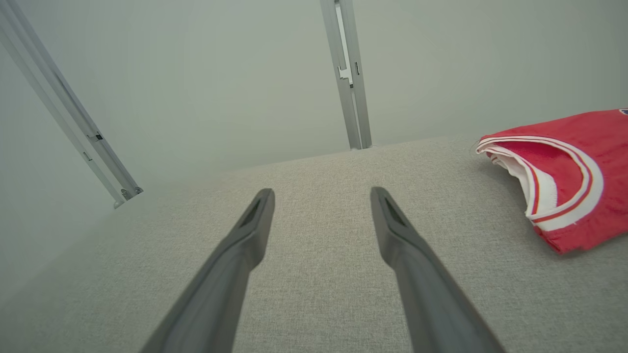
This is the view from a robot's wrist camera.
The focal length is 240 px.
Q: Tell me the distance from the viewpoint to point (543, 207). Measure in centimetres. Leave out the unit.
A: 21.7
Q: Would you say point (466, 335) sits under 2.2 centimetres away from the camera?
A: no
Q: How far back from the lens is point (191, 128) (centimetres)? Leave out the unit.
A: 86.6
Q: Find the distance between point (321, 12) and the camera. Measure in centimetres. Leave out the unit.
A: 63.3
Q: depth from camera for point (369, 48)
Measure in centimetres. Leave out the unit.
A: 66.0
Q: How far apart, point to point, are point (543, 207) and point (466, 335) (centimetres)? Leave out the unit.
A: 24.1
